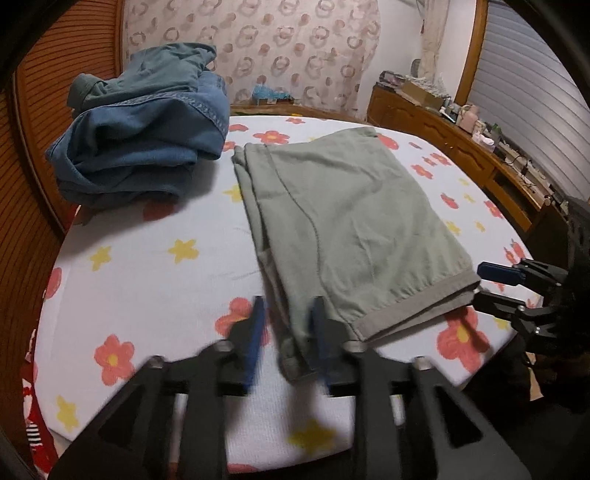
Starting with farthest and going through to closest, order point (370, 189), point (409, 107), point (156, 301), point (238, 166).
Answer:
point (409, 107) → point (238, 166) → point (370, 189) → point (156, 301)

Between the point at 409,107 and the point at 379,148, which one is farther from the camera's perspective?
the point at 409,107

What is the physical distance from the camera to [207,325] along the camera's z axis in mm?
130

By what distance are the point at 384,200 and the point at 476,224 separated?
0.633 feet

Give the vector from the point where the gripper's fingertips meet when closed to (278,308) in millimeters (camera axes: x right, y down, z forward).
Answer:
(-7, 2, 11)

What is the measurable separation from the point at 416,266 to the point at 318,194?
107 mm

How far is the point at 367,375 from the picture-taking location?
0.06m

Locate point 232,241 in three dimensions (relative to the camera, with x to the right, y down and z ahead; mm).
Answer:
(-45, -6, 176)

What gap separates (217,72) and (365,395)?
2143 mm

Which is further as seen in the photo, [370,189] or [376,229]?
[370,189]

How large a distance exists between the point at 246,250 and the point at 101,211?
0.17m

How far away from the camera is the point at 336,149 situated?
0.868 ft

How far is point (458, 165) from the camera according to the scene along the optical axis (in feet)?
3.70

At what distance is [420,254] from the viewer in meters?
0.17

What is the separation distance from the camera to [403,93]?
56.73 inches

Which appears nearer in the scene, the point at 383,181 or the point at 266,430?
the point at 266,430

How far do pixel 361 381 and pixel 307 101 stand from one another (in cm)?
219.7

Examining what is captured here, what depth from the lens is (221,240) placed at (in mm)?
176

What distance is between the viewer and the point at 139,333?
0.384 ft

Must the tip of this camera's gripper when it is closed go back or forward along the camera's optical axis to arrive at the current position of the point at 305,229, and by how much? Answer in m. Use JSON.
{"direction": "forward", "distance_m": 0.043}

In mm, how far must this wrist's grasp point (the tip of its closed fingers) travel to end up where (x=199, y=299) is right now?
60

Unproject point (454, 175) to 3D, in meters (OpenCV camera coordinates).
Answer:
(0.333, -0.150, 0.359)

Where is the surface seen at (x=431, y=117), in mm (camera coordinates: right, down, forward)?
(1044, -969, 1243)

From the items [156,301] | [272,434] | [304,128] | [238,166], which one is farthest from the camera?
[304,128]

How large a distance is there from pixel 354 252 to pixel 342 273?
0.02 m

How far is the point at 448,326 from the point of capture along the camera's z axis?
0.488 ft

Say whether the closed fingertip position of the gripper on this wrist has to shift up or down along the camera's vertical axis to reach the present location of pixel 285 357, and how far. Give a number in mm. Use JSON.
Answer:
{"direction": "down", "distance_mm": 26}
